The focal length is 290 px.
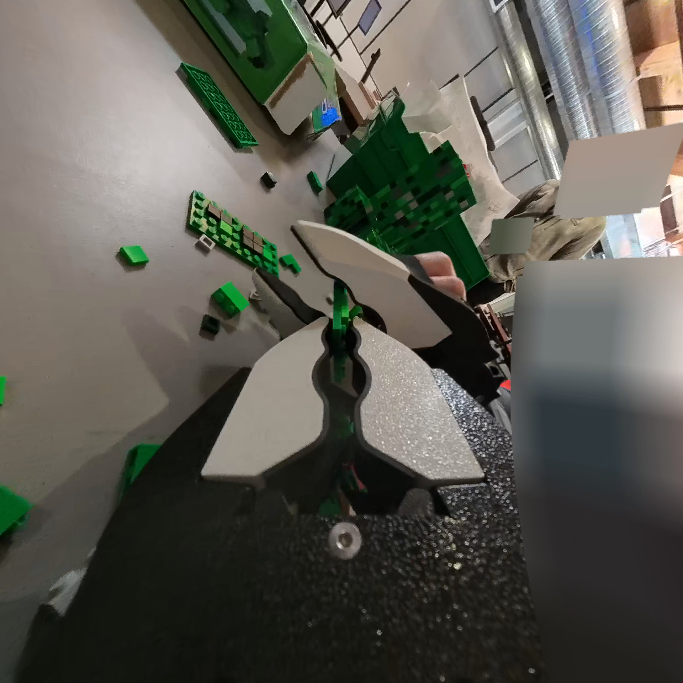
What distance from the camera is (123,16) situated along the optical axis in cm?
19.4

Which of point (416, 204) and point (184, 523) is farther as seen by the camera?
point (416, 204)

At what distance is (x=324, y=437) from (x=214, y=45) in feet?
1.386

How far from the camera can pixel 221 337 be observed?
0.146 metres

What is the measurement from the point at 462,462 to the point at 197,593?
0.056 m

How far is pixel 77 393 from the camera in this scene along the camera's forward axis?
0.299 feet

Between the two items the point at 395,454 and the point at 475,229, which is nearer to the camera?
the point at 395,454

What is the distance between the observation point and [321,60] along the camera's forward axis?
1.135 ft

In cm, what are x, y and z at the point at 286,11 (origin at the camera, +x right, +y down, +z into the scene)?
(-5.3, -31.6, 27.5)

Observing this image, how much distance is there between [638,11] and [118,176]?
5.946 meters

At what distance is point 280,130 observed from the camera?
1.141ft

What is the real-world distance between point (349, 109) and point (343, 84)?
118.0 centimetres

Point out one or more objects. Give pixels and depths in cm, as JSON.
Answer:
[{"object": "large green built model", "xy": [402, 192], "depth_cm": 28.5}, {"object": "long green plate", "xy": [218, 104], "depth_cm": 23.5}, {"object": "grey table", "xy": [73, 192], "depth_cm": 11.7}, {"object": "small green lego plate assembly", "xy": [338, 314], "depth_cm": 12.3}, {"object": "tiled green plate", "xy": [232, 232], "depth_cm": 18.6}]

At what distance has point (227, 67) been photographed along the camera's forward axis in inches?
11.82

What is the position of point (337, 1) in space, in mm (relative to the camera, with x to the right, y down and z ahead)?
(-25, -2265, 1908)

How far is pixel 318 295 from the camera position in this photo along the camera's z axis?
0.812 feet

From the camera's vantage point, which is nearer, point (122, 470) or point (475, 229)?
point (122, 470)

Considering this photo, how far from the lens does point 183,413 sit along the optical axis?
0.115 meters
